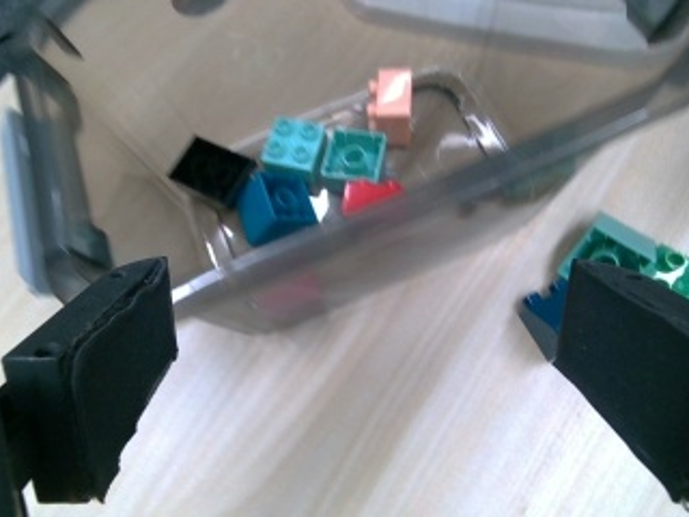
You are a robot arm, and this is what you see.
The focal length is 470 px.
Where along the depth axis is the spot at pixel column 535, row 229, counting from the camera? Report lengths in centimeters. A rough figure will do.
27 cm.
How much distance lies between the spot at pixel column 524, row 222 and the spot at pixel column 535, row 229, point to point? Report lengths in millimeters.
11 mm.
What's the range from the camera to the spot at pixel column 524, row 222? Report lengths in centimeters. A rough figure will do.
26 cm.
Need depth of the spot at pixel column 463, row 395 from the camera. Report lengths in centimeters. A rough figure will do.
24 cm.
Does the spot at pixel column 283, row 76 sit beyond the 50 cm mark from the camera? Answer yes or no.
No.
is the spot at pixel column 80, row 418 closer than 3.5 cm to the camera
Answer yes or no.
No.
